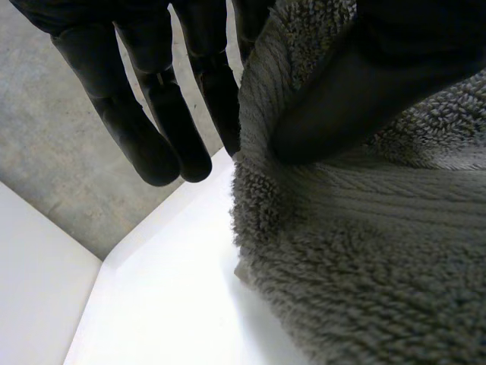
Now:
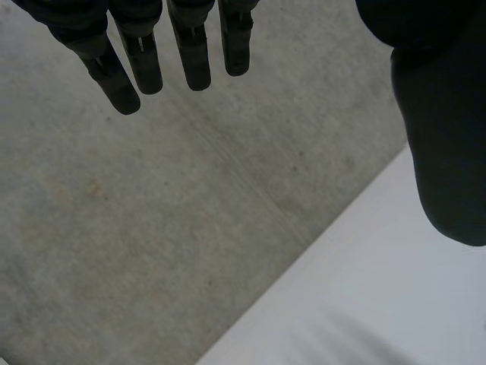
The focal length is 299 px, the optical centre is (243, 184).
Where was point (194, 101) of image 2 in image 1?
out of view
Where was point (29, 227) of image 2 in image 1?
out of view
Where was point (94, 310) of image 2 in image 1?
[71, 125]
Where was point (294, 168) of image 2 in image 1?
out of view
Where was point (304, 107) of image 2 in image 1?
out of view
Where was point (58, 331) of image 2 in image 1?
[34, 144]
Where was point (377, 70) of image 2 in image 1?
out of view
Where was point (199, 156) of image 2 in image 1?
out of view
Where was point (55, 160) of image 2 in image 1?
out of view
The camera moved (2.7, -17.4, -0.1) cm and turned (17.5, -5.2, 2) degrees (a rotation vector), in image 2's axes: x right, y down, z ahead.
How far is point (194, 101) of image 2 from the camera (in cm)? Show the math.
Same point in image 1: out of view, so can't triangulate
Depth ≈ 65.3 cm
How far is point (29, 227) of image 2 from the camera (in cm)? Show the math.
Same point in image 1: out of view, so can't triangulate
Depth ≈ 57.6 cm
